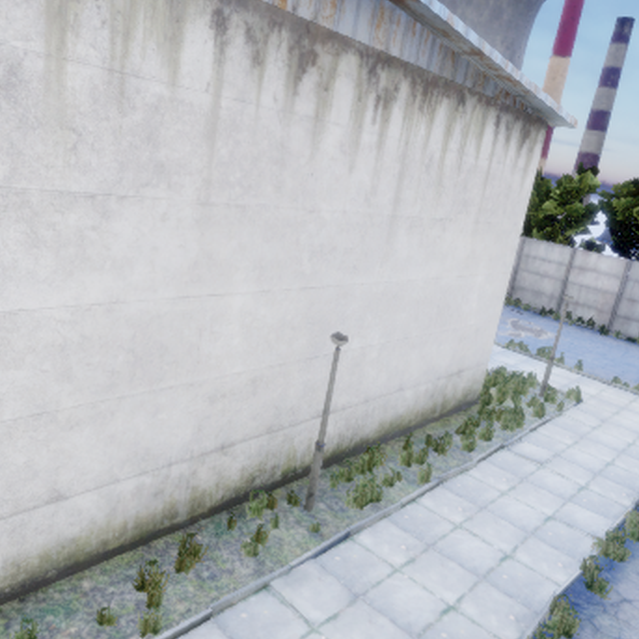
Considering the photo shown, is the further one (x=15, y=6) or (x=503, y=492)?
(x=503, y=492)

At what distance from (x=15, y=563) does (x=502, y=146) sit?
12550mm

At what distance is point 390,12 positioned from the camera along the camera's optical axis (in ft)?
32.0

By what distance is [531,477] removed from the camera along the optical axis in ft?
44.4

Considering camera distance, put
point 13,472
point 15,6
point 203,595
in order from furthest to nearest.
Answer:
point 203,595, point 13,472, point 15,6

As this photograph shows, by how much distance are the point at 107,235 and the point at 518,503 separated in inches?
381

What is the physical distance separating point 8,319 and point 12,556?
3165 millimetres

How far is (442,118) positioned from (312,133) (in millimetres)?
3748

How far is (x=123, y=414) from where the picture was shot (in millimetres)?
8230

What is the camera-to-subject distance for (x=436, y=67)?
36.5 ft

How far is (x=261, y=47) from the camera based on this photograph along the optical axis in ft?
26.5

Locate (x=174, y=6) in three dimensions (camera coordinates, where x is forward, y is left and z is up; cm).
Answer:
(699, 171, 370)

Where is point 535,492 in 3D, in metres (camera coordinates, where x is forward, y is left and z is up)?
(12.89, -4.67, -3.72)

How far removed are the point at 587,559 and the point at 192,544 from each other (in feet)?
21.7

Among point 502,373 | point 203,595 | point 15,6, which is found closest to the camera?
point 15,6

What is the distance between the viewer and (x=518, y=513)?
11969 mm

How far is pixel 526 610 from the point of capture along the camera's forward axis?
9256mm

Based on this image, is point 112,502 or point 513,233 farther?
point 513,233

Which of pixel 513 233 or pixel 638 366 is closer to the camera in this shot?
pixel 513 233

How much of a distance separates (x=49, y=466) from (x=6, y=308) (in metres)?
2.23

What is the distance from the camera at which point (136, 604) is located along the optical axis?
26.6 feet

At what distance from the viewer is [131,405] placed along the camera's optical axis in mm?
8274

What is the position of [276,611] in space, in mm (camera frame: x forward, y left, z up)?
(8378, 593, -4069)
